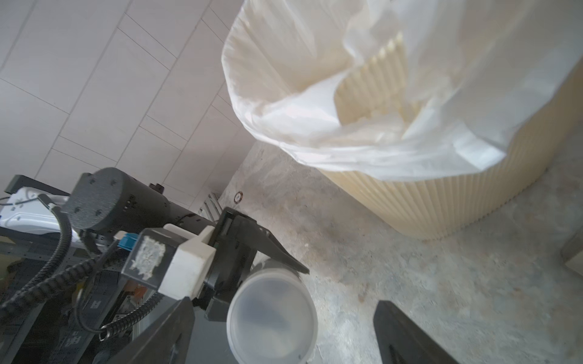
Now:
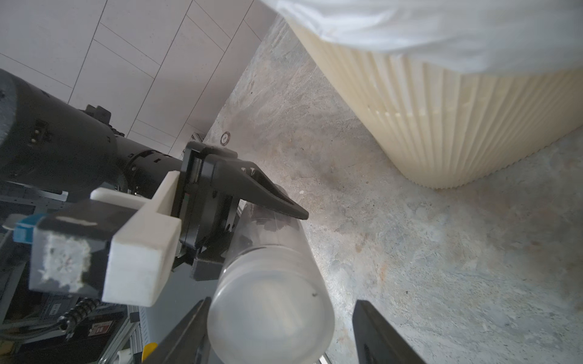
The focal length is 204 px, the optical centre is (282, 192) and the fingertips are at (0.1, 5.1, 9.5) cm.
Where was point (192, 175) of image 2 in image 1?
[223, 229]
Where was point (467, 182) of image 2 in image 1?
[448, 234]
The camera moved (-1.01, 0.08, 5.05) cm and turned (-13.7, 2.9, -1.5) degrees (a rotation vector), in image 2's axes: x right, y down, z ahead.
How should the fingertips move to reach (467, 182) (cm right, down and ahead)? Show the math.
In image 1: (448, 234)
Lens distortion: small
Without the rotation = (448, 234) rotated by (13.7, -2.9, 1.5) degrees = (428, 188)
Parallax in x = 428 - 467 = -39 px
Pixels from centre = 428 - 282 = 146 px
Depth = (focal length · move right - pixels from centre · move ahead) / parallax = (204 · (-1.01) - 146 · 5.05) / (-39) = (-206.04 - 737.3) / (-39) = -943.34 / (-39) = 24.2 cm
Right of the camera = (x - centre x) · depth / focal length = (467 - 282) · 24.2 / 204 = 21.9 cm
Down from the camera = (y - centre y) · depth / focal length = (182 - 192) · 24.2 / 204 = -1.2 cm
Offset = (right, down, depth) - fingertips = (21.9, -1.2, 24.2) - (0.1, 5.1, 9.5) = (21.8, -6.3, 14.7) cm
Between the fingers? no
